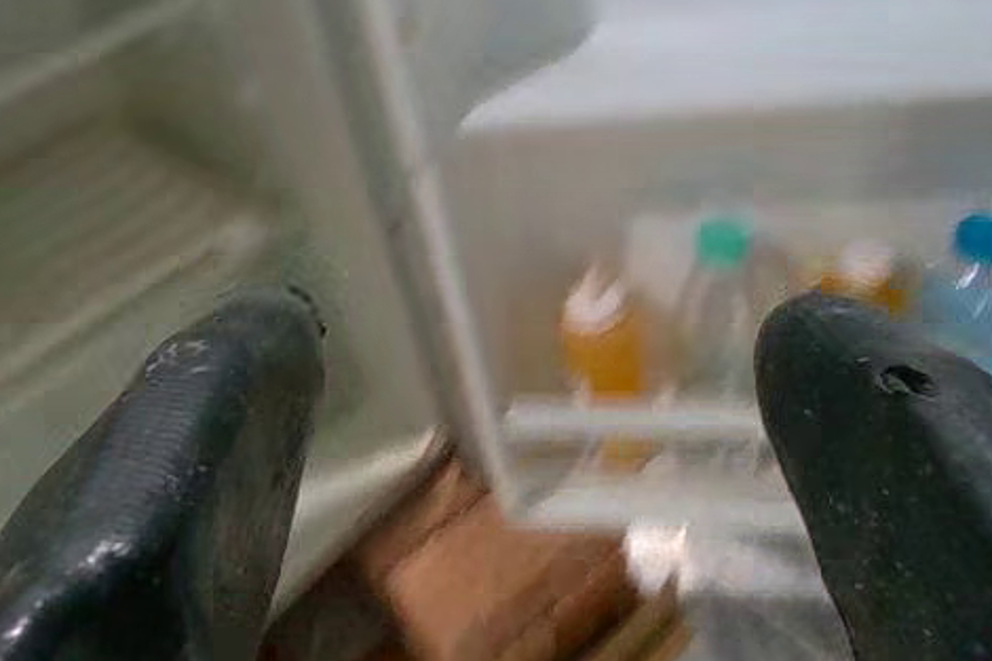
Prompt: As seen in the photo, which lies farther from the camera: the bottle at pixel <978, 294> or the white cap at pixel <598, 300>?
Response: It would be the white cap.

Prompt: Range to the teal cap at pixel <725, 237>? [metres] A rough figure will do.
Response: I'd say 0.50 meters.

Prompt: Tell me if the white cap at pixel <598, 300> is wider than 0.051 meters.
Response: no

